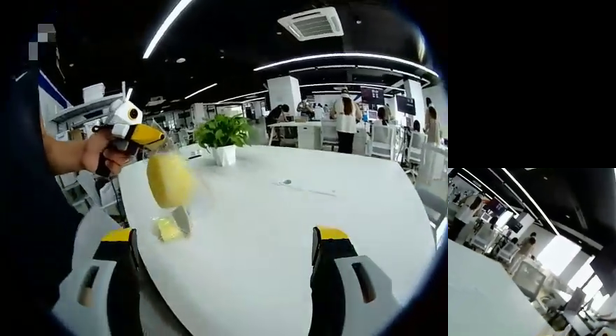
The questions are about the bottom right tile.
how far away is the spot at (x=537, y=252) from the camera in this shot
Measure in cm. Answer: around 565.4 cm
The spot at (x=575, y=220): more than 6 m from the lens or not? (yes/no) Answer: no
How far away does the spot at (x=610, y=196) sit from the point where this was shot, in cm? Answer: around 180.9 cm
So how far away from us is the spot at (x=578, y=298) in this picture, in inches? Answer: around 34.6 in
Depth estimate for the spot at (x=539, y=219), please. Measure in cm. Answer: around 595.3 cm
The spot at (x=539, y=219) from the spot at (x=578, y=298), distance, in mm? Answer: around 5500 mm
